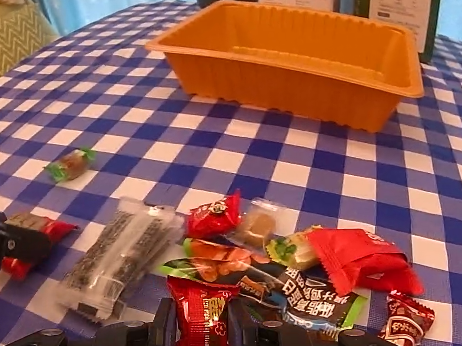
Q: Suppose this photo were printed on window glass so it reads correctly from indoors. Seen from indoors, is the red candy located at <217, 218> to the left or right of the red cake packet located at <355, 259>?
A: left
Q: Of the two ends of the x-interval covering the red cake packet located at <355, 259> and the red candy located at <217, 218>, which, right or left, is set by the red cake packet located at <355, 259>?
A: right
